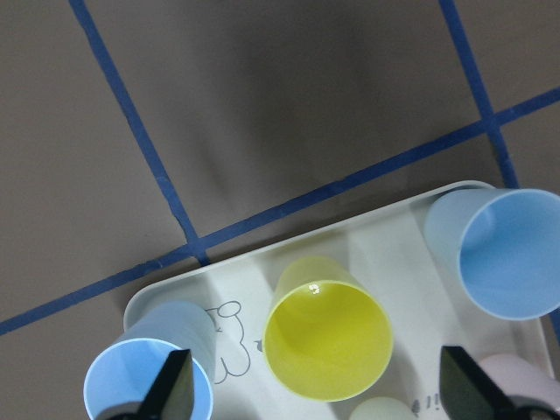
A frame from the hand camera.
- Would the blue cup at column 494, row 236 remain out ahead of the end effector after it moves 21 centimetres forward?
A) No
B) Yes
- A
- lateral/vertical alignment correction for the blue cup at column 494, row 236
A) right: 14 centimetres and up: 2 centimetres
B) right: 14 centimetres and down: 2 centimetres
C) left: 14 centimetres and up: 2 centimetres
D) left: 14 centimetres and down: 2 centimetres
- A
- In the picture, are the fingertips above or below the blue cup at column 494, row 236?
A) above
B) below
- B
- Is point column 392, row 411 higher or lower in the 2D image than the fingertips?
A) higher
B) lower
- B
